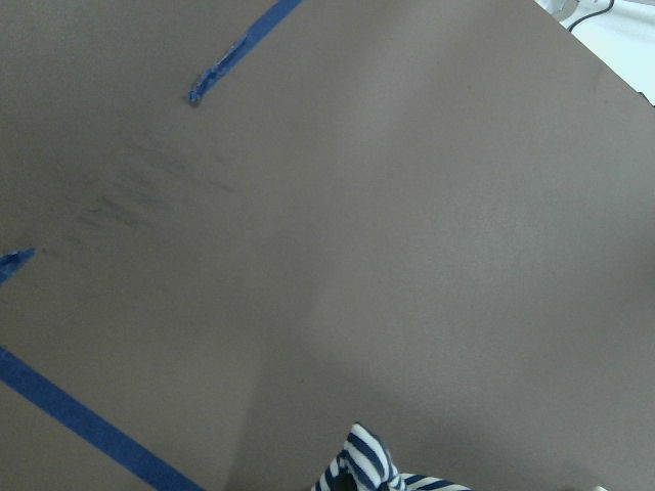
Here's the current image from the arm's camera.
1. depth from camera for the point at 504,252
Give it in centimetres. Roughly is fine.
~29 cm
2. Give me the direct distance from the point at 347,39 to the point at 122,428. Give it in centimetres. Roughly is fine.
~25 cm
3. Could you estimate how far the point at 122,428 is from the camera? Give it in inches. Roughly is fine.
~8 in
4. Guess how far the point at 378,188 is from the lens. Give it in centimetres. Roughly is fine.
~27 cm
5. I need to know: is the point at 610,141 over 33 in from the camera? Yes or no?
No
